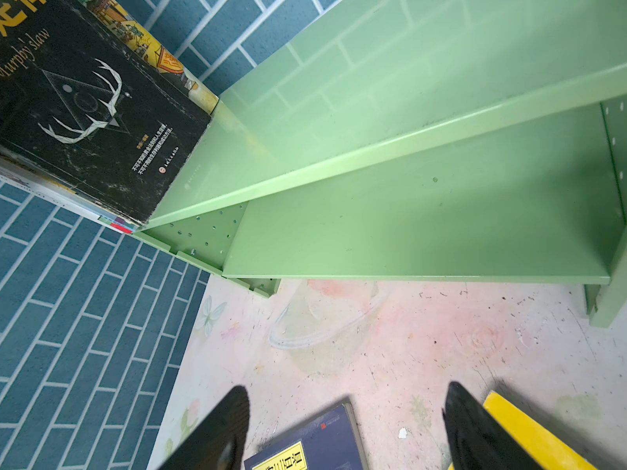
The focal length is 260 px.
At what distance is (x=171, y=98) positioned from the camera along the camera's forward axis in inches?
13.29

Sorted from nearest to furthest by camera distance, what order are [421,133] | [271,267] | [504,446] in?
[504,446], [421,133], [271,267]

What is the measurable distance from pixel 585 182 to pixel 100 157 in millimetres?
448

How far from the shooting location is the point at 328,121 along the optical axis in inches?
6.39

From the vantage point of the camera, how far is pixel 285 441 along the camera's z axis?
0.373 metres

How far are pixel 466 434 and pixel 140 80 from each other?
15.86 inches

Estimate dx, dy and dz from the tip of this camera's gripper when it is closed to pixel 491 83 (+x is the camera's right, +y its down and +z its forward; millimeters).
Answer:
(59, -108, 4)

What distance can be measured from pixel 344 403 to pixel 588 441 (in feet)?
0.847

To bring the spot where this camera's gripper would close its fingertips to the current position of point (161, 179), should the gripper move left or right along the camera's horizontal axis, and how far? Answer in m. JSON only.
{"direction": "left", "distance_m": 0.186}

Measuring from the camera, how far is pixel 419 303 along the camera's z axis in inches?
13.98

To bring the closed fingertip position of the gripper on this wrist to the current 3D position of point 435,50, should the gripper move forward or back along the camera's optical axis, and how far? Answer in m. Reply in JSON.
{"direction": "forward", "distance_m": 0.037}

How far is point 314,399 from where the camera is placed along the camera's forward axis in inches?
15.49

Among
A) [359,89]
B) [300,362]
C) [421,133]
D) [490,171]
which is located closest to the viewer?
[421,133]

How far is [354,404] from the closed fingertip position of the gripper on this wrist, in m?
0.311

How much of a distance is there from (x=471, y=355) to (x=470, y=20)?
303mm

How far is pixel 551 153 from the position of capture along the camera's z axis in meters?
0.209

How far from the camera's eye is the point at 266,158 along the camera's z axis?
19.4cm

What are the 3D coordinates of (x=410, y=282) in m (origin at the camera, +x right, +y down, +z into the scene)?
(0.146, 0.067, 0.378)

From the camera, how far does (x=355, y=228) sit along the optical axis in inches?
12.57

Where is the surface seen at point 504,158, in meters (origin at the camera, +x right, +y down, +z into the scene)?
(0.182, -0.068, 0.235)

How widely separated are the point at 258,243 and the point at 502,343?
361mm

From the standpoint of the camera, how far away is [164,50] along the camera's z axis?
332 mm

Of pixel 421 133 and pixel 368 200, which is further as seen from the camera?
pixel 368 200

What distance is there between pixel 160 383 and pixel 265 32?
73.8 centimetres

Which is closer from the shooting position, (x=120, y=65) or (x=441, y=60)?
(x=441, y=60)

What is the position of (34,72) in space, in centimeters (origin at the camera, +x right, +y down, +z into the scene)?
(-25.1, -13.8, 27.6)

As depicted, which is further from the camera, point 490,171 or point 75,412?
point 75,412
